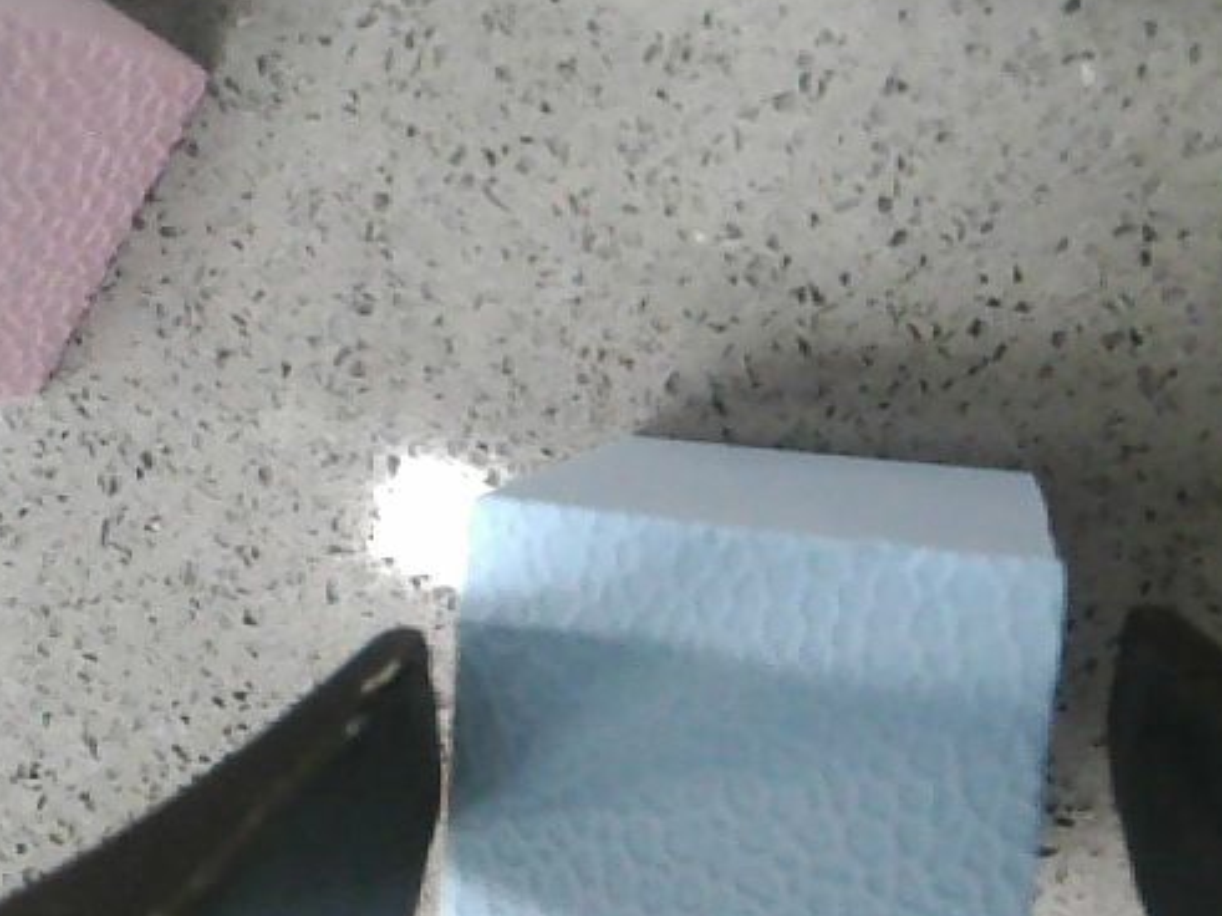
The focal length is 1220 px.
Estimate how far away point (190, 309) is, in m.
0.191
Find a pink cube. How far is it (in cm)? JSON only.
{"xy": [90, 95], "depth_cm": 16.7}
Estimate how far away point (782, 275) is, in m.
0.176
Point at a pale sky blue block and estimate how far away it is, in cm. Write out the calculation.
Pixel: (747, 755)
Edge pixels: (460, 715), (1040, 759)
Size in the image = √((1040 − 460)² + (759 − 715)²) = 582 px
Real size ≈ 5.5 cm
Distance from the camera = focal length × real size ÷ size in the image = 1220 × 5.5 ÷ 582 = 11.5 cm
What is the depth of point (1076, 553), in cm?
17.2
